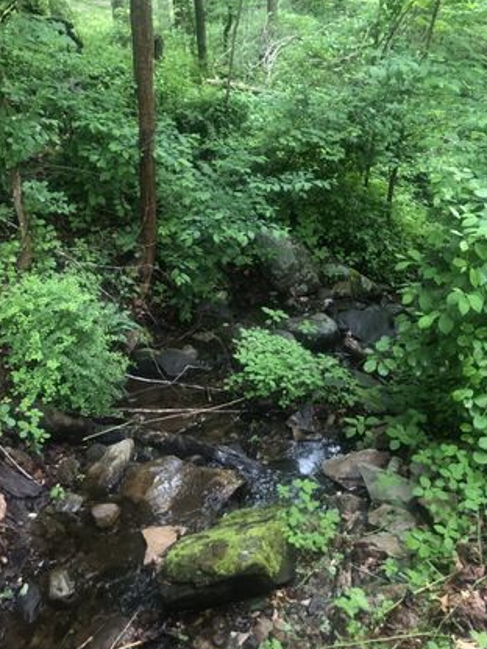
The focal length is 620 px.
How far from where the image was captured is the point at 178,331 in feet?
23.1

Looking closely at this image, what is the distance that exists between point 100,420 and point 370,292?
415cm

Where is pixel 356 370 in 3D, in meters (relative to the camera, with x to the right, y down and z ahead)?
(1.15, 0.46, 6.48)

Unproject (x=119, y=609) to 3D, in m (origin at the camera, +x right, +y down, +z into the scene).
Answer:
(-0.79, 1.79, 3.96)

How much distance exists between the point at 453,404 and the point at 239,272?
3888 mm

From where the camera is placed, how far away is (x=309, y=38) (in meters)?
9.87

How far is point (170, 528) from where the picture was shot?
4.54 metres

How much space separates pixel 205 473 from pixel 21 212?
3.13m

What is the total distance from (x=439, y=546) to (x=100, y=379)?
2988 mm

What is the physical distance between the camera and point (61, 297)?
206 inches

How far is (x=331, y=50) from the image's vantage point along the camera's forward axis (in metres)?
9.40

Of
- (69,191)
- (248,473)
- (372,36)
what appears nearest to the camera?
(248,473)

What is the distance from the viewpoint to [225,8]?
36.0 ft

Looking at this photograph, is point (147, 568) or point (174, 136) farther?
point (174, 136)

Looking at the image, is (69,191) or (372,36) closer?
(69,191)

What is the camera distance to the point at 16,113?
6.10 meters

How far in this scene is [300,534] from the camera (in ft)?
13.2

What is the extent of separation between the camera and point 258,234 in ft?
25.1

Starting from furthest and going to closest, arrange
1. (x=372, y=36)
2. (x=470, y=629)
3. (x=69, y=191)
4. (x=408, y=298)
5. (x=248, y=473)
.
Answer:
(x=372, y=36), (x=69, y=191), (x=248, y=473), (x=408, y=298), (x=470, y=629)

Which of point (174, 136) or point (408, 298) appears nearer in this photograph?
point (408, 298)

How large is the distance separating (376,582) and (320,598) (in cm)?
34

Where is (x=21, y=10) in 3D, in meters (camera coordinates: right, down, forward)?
(-2.29, -3.24, 5.99)

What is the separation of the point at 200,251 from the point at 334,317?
183 centimetres
